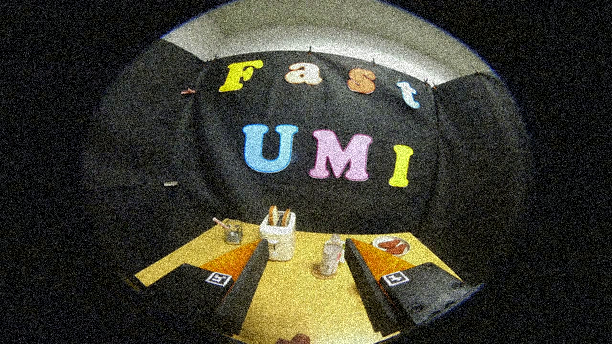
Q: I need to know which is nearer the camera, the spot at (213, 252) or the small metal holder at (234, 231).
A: spot at (213, 252)
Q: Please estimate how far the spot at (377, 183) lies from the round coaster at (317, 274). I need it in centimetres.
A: 66.9
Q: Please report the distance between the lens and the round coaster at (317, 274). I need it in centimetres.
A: 41.5
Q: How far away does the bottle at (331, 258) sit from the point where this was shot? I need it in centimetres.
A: 40.2
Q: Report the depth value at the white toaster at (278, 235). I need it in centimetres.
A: 47.0
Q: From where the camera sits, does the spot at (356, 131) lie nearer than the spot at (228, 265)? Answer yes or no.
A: No
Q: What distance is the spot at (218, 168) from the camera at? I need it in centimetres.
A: 78.3
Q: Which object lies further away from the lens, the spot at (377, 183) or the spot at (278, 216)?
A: spot at (377, 183)
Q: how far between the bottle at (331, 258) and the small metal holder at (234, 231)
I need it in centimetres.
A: 40.4
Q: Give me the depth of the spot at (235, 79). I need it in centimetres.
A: 75.5
